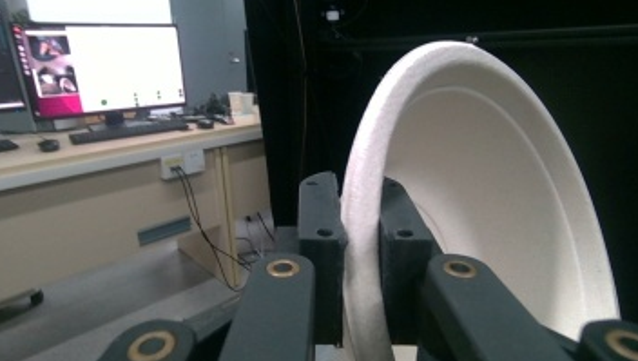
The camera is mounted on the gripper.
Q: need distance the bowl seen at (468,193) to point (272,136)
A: 1.25m
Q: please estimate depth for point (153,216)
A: 1.44m
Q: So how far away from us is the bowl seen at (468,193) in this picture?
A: 0.19m
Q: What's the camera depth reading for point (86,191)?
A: 1.26m
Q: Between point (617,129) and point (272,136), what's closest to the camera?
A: point (617,129)
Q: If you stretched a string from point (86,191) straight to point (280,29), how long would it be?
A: 0.83m
